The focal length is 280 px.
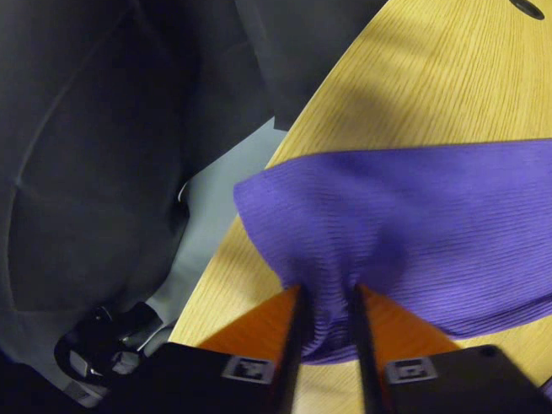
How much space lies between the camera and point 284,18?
1.551ft

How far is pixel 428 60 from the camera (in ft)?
0.48

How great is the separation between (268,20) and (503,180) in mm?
623

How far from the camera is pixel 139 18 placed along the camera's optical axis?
286 mm

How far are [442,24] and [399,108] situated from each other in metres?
0.12

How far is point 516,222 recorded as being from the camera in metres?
0.12

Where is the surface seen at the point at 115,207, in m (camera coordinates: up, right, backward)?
(-0.011, -0.307, -0.450)

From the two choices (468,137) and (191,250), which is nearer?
(468,137)

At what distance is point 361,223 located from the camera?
0.14 m

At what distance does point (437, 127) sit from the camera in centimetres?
14.2

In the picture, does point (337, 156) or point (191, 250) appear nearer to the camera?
point (337, 156)

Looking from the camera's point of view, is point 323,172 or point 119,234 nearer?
point 323,172

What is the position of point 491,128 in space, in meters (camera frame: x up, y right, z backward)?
(0.058, 0.145, -0.133)

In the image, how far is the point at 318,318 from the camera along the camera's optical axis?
0.475ft

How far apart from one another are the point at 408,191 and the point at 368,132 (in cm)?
4.8

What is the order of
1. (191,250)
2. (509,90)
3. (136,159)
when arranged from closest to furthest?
(509,90)
(136,159)
(191,250)

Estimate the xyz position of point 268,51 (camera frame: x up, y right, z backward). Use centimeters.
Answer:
(45.7, -3.8, -60.2)

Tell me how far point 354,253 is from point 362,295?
2.8cm

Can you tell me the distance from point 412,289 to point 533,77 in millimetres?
230

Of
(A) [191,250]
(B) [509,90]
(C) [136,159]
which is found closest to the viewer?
(B) [509,90]

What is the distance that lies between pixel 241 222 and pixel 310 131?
0.07 meters

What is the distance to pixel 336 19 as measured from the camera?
434 millimetres

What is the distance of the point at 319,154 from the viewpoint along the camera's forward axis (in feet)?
0.49
